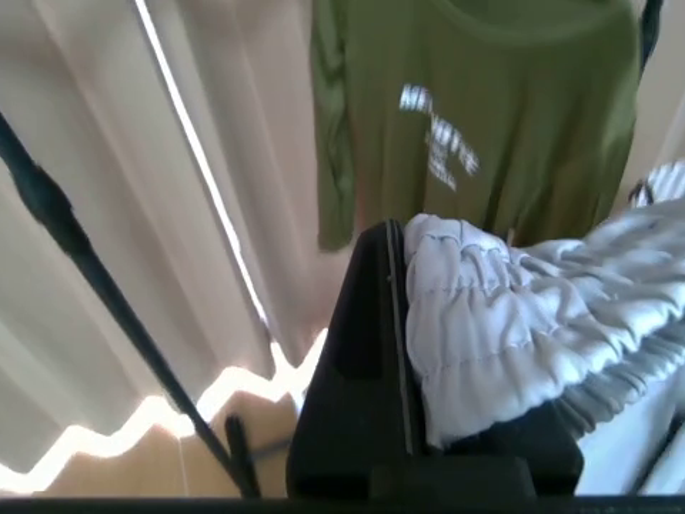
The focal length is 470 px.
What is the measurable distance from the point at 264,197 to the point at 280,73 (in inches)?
8.43

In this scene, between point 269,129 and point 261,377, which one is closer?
point 269,129

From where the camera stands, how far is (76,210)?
71.6cm

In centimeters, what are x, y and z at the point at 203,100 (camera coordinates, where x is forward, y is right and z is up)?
(66.1, -19.3, 21.9)

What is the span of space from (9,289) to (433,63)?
0.735m

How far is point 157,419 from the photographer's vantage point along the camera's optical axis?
1148mm

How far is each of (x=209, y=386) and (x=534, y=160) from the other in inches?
36.76

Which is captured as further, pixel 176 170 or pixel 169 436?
pixel 169 436

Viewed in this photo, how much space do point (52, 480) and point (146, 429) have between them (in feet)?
0.714

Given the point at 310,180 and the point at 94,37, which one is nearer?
the point at 94,37

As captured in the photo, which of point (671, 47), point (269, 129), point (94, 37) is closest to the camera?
point (94, 37)

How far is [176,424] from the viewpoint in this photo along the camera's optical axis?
1.142m

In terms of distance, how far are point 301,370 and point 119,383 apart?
1.349 feet

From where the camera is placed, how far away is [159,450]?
1109mm

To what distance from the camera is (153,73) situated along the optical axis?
0.626 m

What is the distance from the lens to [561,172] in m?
0.462

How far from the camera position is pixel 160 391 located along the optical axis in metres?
1.117

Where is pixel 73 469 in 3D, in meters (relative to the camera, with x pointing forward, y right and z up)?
(1.100, -0.618, -0.489)

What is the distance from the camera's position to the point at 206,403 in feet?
3.742

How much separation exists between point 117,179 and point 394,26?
19.31 inches

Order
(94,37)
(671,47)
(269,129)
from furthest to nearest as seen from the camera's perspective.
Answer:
(671,47) > (269,129) > (94,37)

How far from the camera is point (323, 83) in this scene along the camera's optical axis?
1.839ft

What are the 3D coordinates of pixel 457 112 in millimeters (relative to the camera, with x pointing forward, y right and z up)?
(486, 122, 153)
